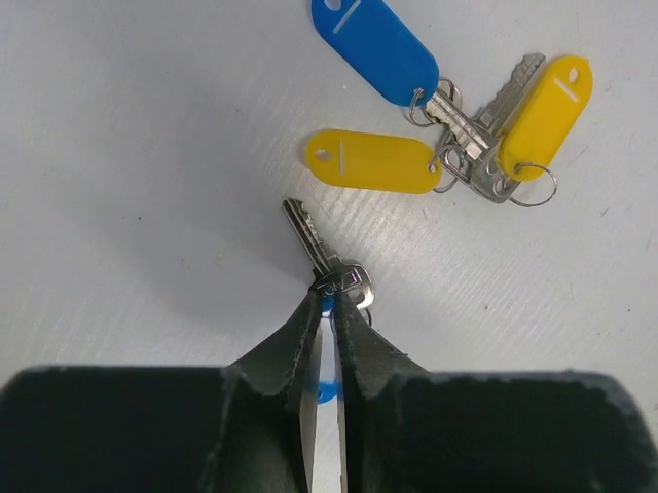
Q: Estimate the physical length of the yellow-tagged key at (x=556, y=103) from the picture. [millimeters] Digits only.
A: 49
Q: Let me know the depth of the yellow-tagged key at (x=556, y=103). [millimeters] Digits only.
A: 147
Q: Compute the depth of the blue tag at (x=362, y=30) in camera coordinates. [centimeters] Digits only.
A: 12.4
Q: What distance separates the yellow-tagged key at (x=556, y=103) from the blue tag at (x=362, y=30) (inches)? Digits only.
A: 3.1
